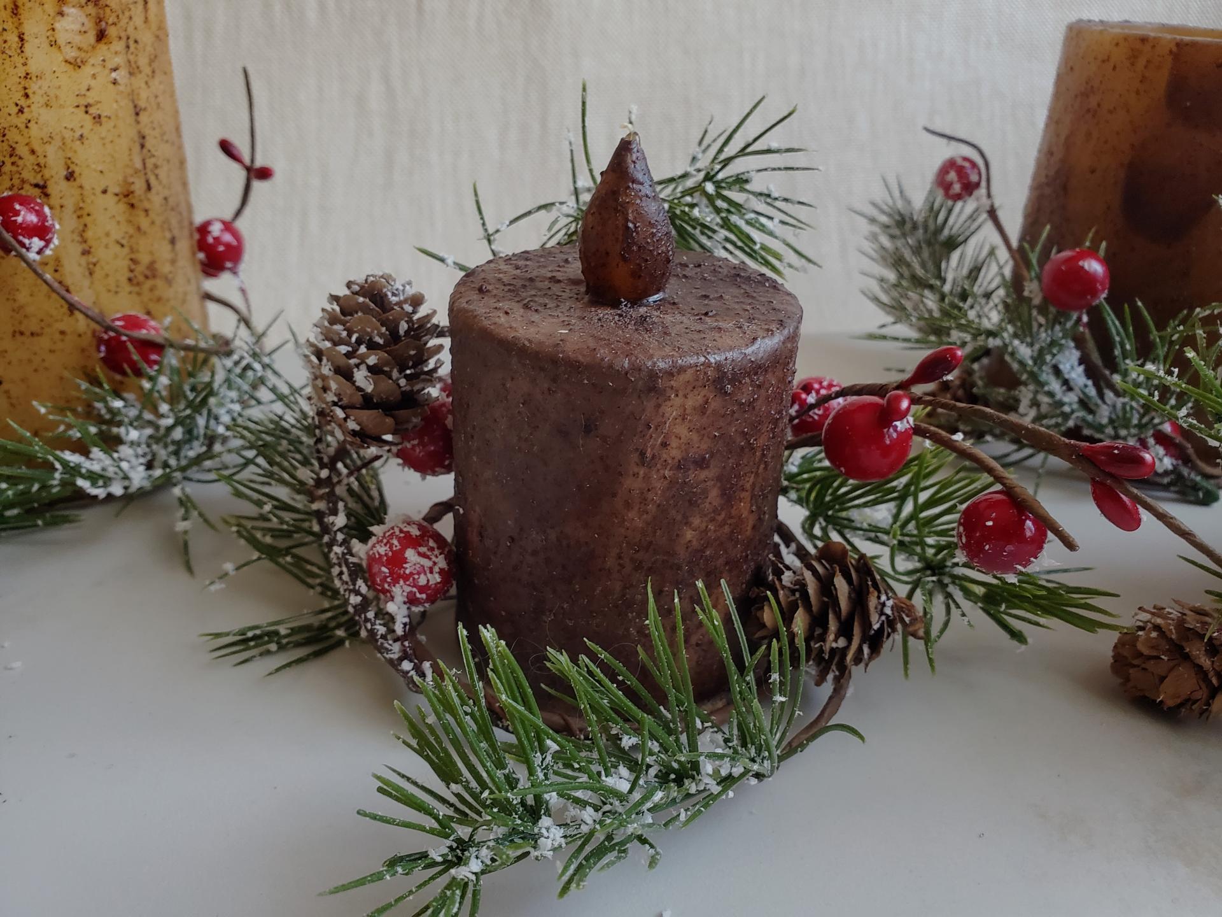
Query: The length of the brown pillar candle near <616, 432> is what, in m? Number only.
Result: 0.075
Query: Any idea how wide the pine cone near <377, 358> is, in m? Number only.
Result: 0.018
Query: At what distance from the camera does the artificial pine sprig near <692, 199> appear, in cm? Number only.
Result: 29.9
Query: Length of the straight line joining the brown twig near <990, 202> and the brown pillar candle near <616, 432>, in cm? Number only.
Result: 12.5
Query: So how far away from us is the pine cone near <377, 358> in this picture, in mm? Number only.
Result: 264
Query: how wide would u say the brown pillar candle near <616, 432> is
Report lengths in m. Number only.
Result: 0.044
